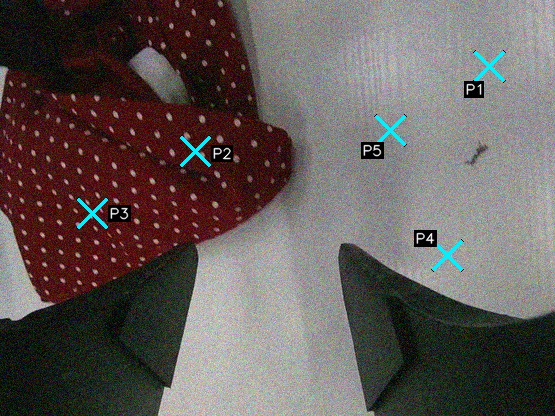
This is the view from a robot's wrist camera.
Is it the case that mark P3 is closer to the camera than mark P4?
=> no
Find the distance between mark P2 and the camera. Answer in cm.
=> 18.8cm
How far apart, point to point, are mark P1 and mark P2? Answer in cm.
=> 15.3cm
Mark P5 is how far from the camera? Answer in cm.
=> 18.2cm
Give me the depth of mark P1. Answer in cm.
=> 15.9cm
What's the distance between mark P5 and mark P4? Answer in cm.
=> 7.3cm
